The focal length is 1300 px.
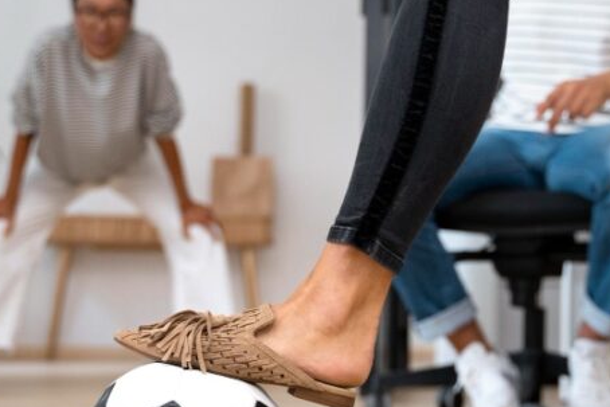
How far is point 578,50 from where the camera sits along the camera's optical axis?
105 inches

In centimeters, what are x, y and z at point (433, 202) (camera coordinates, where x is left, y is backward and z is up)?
(-11, -109, 0)

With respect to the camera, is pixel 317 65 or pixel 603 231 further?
pixel 317 65

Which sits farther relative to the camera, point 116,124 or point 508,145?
point 116,124

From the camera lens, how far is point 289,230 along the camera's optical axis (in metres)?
6.25

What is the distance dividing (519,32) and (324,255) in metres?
1.72

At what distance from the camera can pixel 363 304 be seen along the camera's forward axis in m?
1.10

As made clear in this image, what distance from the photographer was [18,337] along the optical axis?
6.12 meters

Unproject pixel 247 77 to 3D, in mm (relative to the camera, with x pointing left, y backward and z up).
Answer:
(277, -6327, 613)

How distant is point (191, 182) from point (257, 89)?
55cm

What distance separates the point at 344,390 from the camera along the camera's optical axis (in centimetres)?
111

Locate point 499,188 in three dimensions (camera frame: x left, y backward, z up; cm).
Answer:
(-38, -257, 3)

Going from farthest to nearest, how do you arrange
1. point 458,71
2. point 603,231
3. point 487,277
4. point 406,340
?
point 487,277, point 406,340, point 603,231, point 458,71

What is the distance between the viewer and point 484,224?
2544 millimetres

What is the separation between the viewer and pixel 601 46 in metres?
2.65

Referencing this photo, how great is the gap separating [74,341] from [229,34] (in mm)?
1657

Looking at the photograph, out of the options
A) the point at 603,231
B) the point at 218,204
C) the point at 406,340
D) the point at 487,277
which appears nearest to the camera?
the point at 603,231

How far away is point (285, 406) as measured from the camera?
321cm

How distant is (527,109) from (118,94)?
151 centimetres

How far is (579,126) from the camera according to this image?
2603 millimetres

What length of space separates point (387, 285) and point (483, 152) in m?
1.49

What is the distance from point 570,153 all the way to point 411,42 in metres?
1.51

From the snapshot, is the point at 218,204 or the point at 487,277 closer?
the point at 487,277
